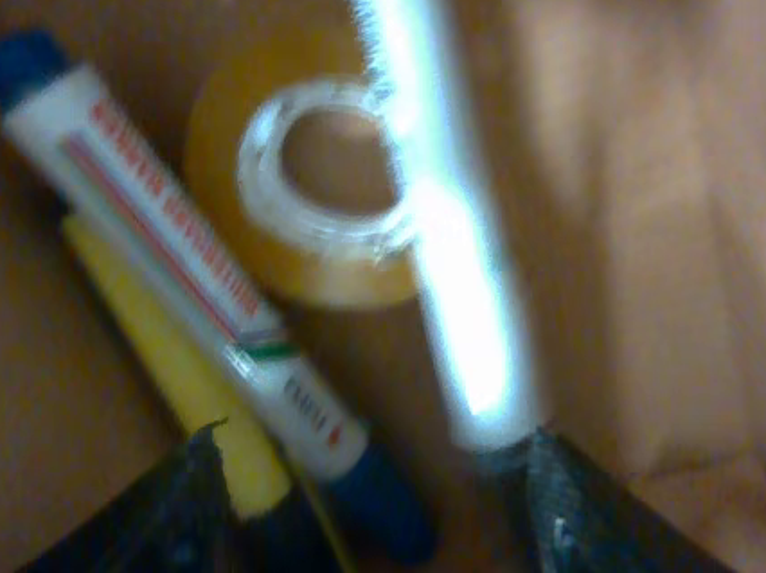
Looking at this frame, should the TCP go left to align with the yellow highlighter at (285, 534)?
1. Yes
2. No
1
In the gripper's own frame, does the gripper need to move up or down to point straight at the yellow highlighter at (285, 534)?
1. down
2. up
1
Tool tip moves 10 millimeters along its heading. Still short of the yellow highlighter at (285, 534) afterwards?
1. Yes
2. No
1
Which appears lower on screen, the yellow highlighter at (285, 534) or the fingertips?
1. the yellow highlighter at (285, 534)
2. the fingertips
1
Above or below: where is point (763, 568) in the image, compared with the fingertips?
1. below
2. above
1
